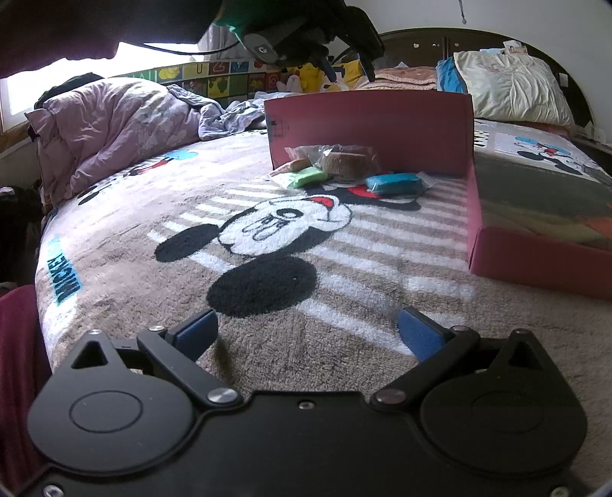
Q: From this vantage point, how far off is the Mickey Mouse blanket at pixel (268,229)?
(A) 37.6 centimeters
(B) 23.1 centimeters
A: B
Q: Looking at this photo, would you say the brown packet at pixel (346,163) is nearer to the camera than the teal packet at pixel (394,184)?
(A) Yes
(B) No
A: B
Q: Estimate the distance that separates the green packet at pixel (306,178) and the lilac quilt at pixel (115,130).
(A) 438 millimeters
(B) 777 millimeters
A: B
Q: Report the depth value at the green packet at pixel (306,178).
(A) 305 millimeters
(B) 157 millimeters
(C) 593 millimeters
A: A
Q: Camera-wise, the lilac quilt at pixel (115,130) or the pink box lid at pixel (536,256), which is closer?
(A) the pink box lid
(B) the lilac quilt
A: A
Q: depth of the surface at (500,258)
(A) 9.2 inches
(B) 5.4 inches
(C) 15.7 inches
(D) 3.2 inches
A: B
